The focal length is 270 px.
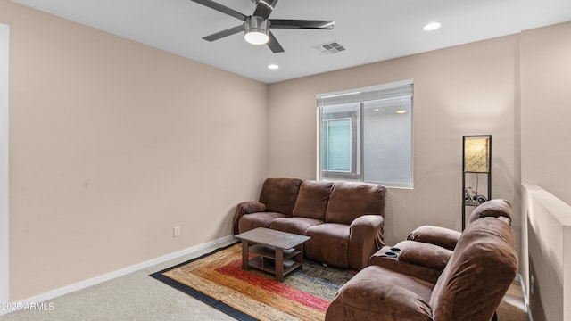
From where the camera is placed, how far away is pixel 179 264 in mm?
3346

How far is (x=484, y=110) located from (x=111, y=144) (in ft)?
14.1

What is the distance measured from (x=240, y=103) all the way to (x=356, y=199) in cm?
246

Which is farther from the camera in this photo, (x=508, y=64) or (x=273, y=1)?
(x=508, y=64)

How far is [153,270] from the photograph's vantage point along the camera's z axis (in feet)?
10.4

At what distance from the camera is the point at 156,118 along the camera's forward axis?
11.1ft

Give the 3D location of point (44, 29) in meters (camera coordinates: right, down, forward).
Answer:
(-2.27, -1.23, 2.52)

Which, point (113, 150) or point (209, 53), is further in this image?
point (209, 53)

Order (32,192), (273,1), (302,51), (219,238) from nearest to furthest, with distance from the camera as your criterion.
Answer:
(273,1), (32,192), (302,51), (219,238)

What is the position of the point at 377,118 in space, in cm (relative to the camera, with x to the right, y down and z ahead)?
(138, -63, 401)

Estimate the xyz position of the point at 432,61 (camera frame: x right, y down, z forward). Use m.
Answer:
(1.89, -1.27, 3.45)

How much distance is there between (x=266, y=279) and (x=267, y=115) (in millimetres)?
3087

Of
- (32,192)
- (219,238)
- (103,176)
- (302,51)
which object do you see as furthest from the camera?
(219,238)

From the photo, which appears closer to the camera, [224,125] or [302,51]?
[302,51]

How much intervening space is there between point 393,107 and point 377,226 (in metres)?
1.74

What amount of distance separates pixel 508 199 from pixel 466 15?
2.02 meters

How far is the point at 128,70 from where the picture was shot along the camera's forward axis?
312 cm

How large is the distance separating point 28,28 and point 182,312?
2.91 m

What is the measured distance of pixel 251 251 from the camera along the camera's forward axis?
3201 millimetres

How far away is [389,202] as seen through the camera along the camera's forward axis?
379 cm

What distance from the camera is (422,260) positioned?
212 centimetres

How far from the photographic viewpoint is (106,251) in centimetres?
293

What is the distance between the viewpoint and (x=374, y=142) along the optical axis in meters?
4.04
